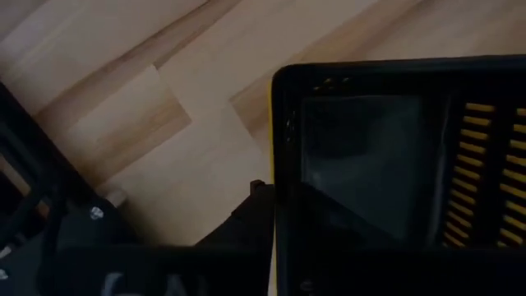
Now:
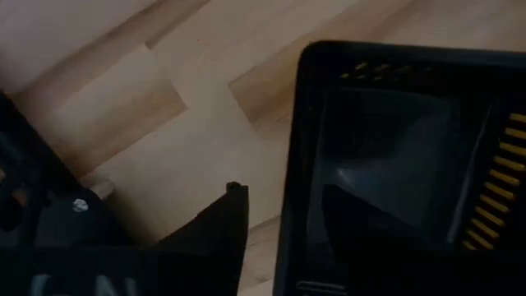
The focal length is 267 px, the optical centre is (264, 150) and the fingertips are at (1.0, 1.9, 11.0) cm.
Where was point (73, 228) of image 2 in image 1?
[90, 234]
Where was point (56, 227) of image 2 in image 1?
[74, 234]
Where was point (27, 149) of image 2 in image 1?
[48, 163]
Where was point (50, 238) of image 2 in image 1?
[69, 244]
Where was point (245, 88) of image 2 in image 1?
[244, 102]
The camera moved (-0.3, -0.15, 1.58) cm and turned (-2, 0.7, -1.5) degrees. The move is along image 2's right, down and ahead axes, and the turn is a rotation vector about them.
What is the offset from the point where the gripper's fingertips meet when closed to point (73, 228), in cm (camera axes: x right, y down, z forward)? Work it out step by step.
Same point in image 1: (90, 234)
Lens distortion: small
With the camera's turn undone = (90, 234) rotated by (2, -0.7, 1.5) degrees = (85, 220)
Disparity in x = 85 − 73 = 12 px
Pixels from centre = 85 − 264 = -179 px
Depth = (focal length × move right − pixels from centre × move ahead) ÷ disparity = (267 × (-0.3) − (-179) × 1.58) ÷ 12 = (-80.1 − (-282.82)) ÷ 12 = 202.72 ÷ 12 = 16.9 cm
Right of the camera ≈ -12.3 cm
Down from the camera ≈ 5.0 cm
Offset = (right, down, depth) − fingertips = (-12.3, 5.0, 16.9) − (1.0, 1.9, 11.0) = (-13.3, 3.1, 5.9) cm
Between the fingers? no
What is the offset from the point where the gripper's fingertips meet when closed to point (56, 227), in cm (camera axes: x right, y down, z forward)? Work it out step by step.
Same point in image 1: (74, 234)
Lens distortion: small
With the camera's turn undone = (74, 234) rotated by (2, -0.7, 1.5) degrees = (69, 220)
Disparity in x = 69 − 56 = 13 px
Pixels from centre = 69 − 264 = -195 px
Depth = (focal length × move right − pixels from centre × move ahead) ÷ disparity = (267 × (-0.3) − (-195) × 1.58) ÷ 13 = (-80.1 − (-308.1)) ÷ 13 = 228 ÷ 13 = 17.5 cm
Right of the camera ≈ -13.9 cm
Down from the camera ≈ 5.1 cm
Offset = (right, down, depth) − fingertips = (-13.9, 5.1, 17.5) − (1.0, 1.9, 11.0) = (-14.9, 3.2, 6.5) cm
Between the fingers? no
